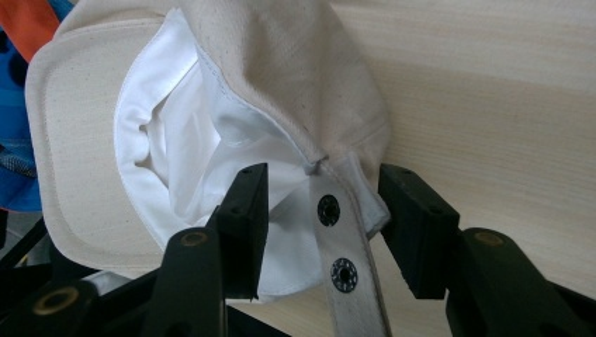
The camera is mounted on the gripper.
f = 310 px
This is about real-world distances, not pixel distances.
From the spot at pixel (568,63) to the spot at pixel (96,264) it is 33.3 cm.
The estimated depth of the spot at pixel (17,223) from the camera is 125.9 cm.
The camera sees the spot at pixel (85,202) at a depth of 24.5 cm.
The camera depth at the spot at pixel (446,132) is 16.3 cm.
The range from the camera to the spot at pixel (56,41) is 19.5 cm.
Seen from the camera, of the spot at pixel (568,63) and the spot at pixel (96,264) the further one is the spot at pixel (96,264).
